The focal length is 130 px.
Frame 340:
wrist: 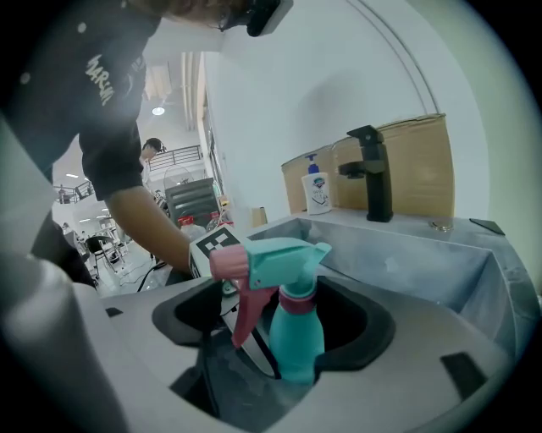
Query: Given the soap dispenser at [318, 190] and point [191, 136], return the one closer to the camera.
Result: soap dispenser at [318, 190]
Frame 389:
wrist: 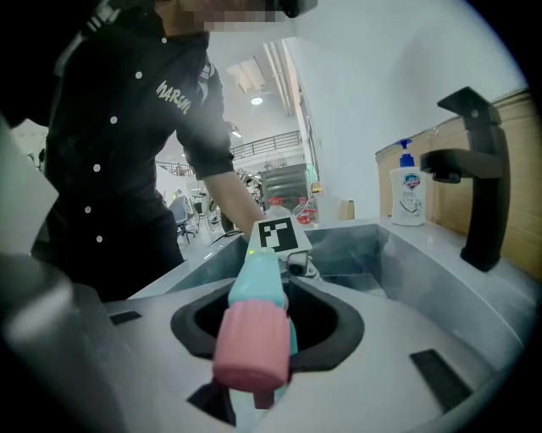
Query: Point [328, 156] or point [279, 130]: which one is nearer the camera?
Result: point [328, 156]
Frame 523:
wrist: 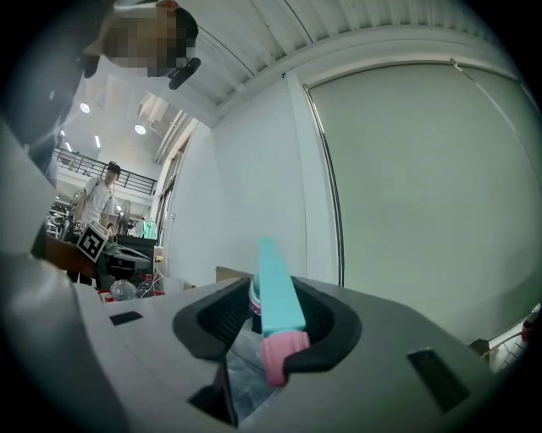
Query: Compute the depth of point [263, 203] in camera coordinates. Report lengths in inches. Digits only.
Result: 27.5
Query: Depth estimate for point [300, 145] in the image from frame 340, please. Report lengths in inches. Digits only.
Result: 19.3
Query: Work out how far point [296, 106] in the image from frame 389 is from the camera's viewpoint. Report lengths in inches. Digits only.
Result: 170.0
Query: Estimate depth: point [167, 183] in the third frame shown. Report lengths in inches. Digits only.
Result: 148.2
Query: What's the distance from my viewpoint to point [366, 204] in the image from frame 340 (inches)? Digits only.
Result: 11.9
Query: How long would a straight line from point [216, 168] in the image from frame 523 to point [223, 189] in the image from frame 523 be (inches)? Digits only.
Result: 12.4
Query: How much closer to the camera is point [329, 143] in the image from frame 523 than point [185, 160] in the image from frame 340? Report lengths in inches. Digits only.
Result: 155.1
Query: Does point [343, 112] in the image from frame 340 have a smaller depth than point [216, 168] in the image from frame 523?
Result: yep
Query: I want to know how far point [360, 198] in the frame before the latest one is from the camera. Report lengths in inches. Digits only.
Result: 25.8
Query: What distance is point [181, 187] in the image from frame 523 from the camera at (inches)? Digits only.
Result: 67.6
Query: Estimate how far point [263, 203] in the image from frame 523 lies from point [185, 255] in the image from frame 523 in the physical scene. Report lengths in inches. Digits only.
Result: 42.8
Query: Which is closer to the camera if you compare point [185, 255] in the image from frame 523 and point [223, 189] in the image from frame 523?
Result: point [223, 189] in the image from frame 523
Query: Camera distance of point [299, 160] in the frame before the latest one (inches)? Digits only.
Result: 208.8
